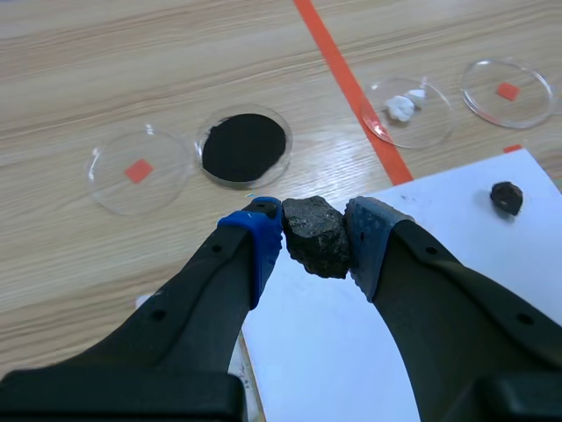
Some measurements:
| the point at (326, 24) distance to camera | 0.40 metres |
| less depth (the point at (61, 197) vs the point at (320, 326)) | The point at (320, 326) |
| depth to the point at (521, 47) | 0.39 metres |
| range to the point at (27, 258) | 0.27 metres |
| the point at (302, 307) camera range | 0.26 metres |
| camera depth of the point at (430, 316) | 0.10 metres |
